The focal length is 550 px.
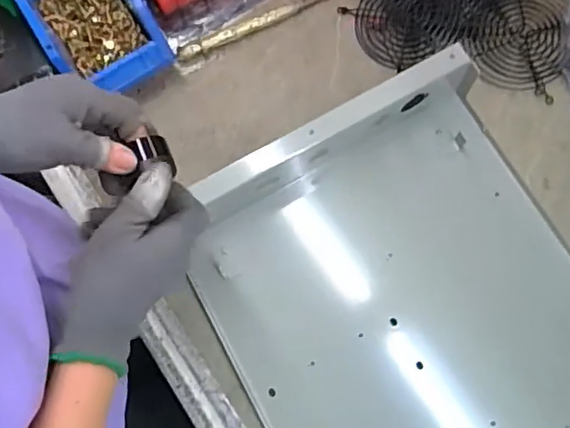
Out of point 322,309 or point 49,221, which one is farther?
point 322,309

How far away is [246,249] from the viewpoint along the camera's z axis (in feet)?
1.763

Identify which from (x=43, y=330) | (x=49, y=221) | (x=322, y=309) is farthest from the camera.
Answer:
(x=322, y=309)

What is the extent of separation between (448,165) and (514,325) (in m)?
0.165

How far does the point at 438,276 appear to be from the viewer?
0.522 m

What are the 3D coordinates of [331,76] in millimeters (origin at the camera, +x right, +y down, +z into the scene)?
(51, -150, 596)

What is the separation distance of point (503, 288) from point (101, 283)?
1.180ft

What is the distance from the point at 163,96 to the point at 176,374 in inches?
11.45

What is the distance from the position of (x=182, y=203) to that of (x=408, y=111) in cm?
26.1

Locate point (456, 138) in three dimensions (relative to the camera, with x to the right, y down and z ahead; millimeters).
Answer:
(172, -76, 543)

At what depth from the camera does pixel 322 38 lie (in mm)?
609

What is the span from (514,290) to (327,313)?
7.00 inches

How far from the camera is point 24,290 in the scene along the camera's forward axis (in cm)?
33.9

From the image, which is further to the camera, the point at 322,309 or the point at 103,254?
the point at 322,309

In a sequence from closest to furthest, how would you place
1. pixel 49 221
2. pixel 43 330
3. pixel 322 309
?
pixel 43 330 < pixel 49 221 < pixel 322 309

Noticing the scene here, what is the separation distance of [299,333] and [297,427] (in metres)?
0.083

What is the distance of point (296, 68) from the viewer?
1.982ft

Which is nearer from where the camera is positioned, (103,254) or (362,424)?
(103,254)

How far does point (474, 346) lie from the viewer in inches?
19.99

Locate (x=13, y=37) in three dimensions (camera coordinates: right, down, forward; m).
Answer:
(-0.303, -0.197, 0.625)

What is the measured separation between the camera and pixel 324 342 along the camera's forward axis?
20.27 inches

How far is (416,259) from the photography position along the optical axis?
0.527 metres

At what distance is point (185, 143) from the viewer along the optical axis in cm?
58.1
